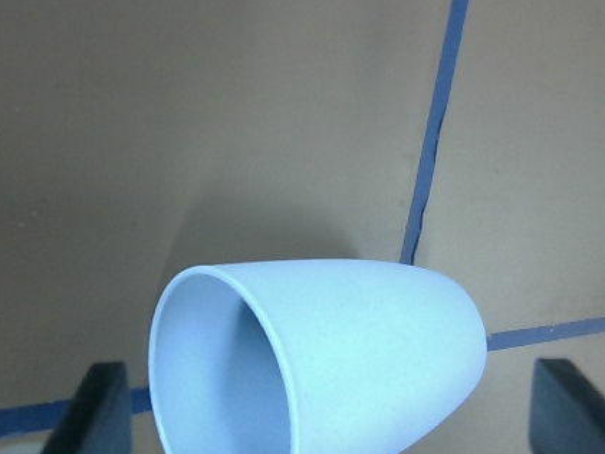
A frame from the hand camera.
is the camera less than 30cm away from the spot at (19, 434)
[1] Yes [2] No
1

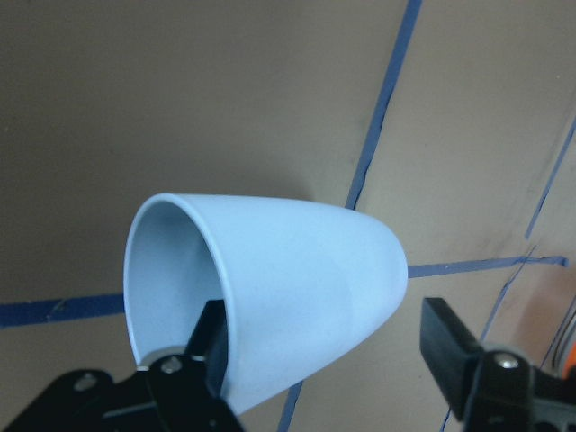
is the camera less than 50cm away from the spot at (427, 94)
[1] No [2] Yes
2

